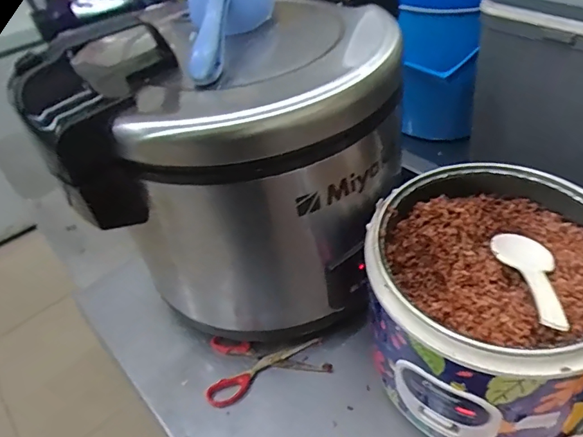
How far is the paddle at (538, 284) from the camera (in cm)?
45.6
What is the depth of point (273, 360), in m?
0.577
